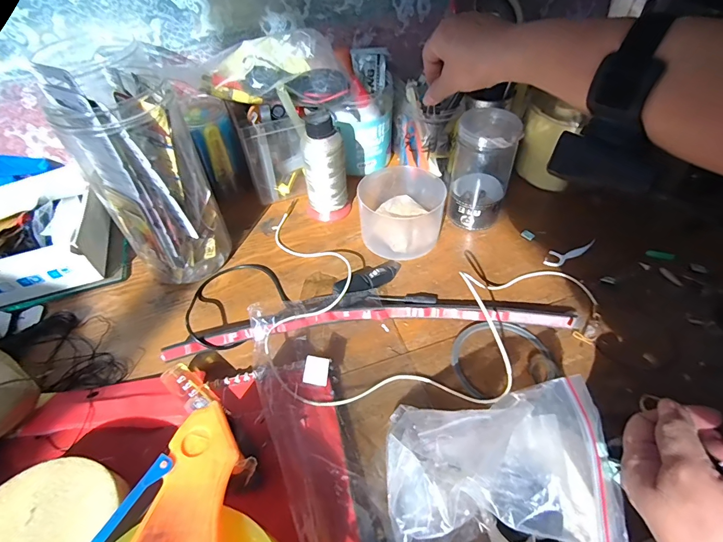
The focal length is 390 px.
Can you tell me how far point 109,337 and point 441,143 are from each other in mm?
416

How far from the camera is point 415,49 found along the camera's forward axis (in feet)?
1.827

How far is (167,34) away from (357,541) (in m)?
0.530

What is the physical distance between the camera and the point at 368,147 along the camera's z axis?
1.698 feet

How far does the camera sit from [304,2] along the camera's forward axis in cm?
47.4

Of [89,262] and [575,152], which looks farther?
[89,262]

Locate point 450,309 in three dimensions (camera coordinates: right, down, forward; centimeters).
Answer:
(8.7, 3.7, 37.6)

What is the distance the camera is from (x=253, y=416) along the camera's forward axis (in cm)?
31.3

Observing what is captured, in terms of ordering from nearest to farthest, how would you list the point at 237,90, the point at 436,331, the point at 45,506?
the point at 45,506 < the point at 436,331 < the point at 237,90

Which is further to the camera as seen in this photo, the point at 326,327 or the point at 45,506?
the point at 326,327

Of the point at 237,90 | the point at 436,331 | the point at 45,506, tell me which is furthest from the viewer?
the point at 237,90

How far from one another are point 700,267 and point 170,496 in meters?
0.512

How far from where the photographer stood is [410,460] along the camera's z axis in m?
0.255

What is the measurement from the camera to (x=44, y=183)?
44.9 cm

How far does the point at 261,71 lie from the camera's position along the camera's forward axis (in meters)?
0.387

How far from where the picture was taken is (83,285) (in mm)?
427

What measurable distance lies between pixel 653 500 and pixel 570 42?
291 mm

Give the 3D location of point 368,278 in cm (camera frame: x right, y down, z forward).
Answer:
(0.7, 0.8, 39.6)

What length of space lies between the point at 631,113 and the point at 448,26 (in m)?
0.177

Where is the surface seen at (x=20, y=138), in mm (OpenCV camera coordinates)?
(-395, -154, 450)

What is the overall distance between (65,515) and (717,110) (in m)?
0.446

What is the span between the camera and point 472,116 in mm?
421

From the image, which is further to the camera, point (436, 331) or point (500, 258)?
point (500, 258)
